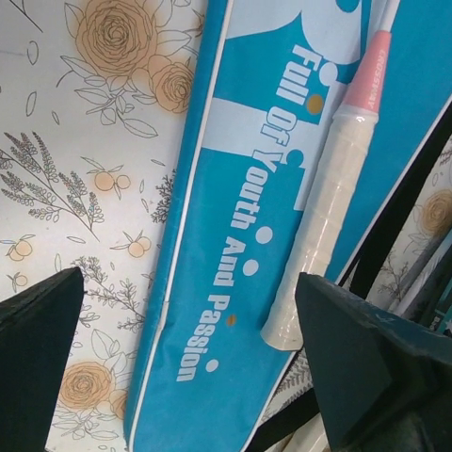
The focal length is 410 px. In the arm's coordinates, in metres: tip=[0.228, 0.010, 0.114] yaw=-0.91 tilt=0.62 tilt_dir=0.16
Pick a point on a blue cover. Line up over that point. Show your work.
Blue cover: pixel (282, 66)
Where the gripper would land: (133, 206)
Gap right in the picture ≈ 0.086 m
Gap up in the picture ≈ 0.080 m
Picture right, in the arm's axes = (cos(yaw), sin(yaw)) = (cos(-0.91), sin(-0.91)) = (0.614, -0.790)
Picture up, in the arm's axes = (-sin(yaw), cos(yaw)) = (0.790, 0.614)
Move = gap right · picture right + gap up · picture up = 0.086 · (0.614, -0.790) + 0.080 · (0.790, 0.614) = (0.116, -0.019) m
Goal = tip + move = (0.228, 0.010) + (0.116, -0.019) = (0.344, -0.009) m
Distance to move = √(0.116² + (-0.019)²) = 0.118 m
Lined up already (within 0.02 m)? 0.118 ≥ 0.02, so no
